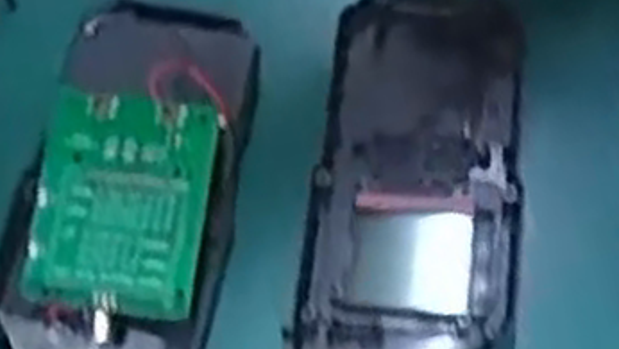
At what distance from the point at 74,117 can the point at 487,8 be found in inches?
4.78

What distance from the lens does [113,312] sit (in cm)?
34.9

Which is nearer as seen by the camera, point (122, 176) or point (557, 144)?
point (122, 176)

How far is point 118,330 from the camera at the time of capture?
34.8 centimetres

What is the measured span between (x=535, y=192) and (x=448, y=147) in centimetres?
6.6

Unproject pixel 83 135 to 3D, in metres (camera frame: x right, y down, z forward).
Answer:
(-0.059, -0.010, 0.357)

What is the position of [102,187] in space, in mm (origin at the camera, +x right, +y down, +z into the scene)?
(-53, 3, 355)

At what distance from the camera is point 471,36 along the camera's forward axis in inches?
15.29

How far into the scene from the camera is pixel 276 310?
40.4 centimetres

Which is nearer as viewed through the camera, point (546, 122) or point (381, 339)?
point (381, 339)

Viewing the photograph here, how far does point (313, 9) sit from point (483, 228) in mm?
106

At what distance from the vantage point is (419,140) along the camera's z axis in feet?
1.250

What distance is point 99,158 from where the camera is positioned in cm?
35.7

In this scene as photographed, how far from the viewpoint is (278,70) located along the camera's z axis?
433 millimetres

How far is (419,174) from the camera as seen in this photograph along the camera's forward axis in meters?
0.377

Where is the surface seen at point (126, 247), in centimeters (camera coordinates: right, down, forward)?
(-4.7, 1.9, 35.1)

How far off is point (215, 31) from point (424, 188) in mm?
76

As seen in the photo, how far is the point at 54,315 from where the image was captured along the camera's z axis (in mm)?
349

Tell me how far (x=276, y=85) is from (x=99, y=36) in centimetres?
7.0

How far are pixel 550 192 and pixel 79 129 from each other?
0.157 m
